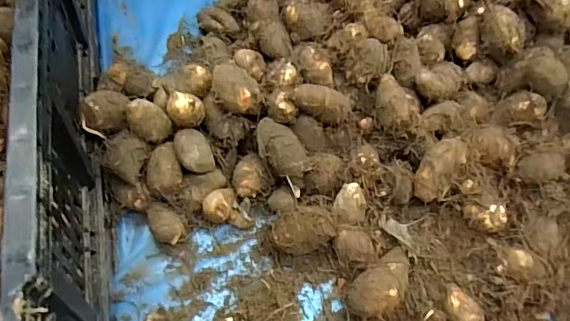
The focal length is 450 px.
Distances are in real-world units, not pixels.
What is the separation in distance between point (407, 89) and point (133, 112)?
0.28 meters

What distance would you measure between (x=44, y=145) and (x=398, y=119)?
311 mm

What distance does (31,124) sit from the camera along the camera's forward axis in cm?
24.8

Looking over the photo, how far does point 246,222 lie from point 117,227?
0.430 feet

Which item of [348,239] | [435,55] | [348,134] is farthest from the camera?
[435,55]

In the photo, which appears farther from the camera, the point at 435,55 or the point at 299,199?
the point at 435,55

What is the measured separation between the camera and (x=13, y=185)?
0.23 metres

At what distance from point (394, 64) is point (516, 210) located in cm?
18.8

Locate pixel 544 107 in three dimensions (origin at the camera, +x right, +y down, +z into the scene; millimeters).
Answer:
(260, -52, 463)

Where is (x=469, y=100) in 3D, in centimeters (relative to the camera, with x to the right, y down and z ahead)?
(19.5, -6.3, 48.9)

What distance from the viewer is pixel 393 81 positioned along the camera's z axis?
1.495ft

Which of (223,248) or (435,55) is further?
(435,55)

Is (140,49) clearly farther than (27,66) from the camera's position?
Yes

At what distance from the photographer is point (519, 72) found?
481mm

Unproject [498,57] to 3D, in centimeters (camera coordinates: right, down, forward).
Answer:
(22.4, -10.8, 48.5)

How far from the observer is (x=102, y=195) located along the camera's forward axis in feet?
1.42

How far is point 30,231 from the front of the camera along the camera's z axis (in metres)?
0.22

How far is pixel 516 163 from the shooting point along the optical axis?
0.46 m

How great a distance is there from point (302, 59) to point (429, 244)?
222mm

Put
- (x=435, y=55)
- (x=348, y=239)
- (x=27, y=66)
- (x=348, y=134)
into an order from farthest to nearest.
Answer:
(x=435, y=55)
(x=348, y=134)
(x=348, y=239)
(x=27, y=66)

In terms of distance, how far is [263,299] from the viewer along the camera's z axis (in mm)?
410

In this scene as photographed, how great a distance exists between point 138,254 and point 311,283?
6.76 inches

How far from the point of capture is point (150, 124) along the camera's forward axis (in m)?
0.43
